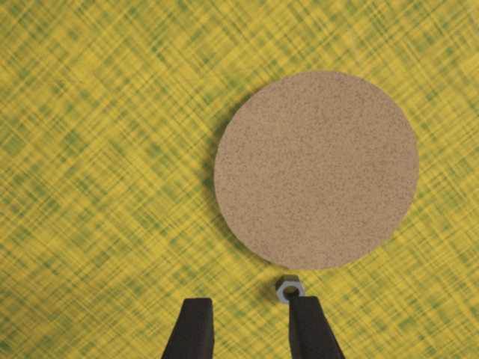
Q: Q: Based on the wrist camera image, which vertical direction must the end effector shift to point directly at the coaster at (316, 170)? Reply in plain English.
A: The answer is up.
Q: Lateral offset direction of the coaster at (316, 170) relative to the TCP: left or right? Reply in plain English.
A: That's right.
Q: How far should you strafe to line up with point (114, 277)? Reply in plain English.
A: Approximately 6.8 cm to the left.
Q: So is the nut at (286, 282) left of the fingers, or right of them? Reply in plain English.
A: Should be right.
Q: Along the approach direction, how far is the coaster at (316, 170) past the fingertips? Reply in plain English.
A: 5.2 cm in the pointing direction.
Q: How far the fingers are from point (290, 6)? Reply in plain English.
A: Approximately 12.3 cm.
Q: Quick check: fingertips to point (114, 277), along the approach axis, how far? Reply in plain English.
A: Close to 5.6 cm.
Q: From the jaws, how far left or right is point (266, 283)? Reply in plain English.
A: Probably 0.9 cm to the right.
